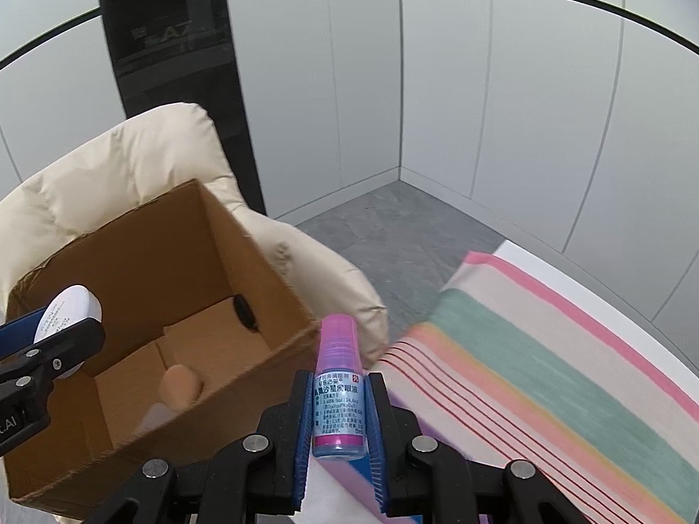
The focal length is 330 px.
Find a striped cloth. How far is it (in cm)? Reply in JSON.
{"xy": [507, 373], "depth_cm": 35.5}
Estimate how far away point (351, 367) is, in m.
0.120
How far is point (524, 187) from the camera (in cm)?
104.3
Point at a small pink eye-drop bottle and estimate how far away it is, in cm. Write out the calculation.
Location: (339, 383)
Edges: (314, 386), (363, 386)
Size in the image = 363 - 314 = 49 px
True size ~ 1.8 cm
Depth = focal length * true size / size in the image = 330 * 1.8 / 49 = 12.1 cm
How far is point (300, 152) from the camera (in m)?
1.168
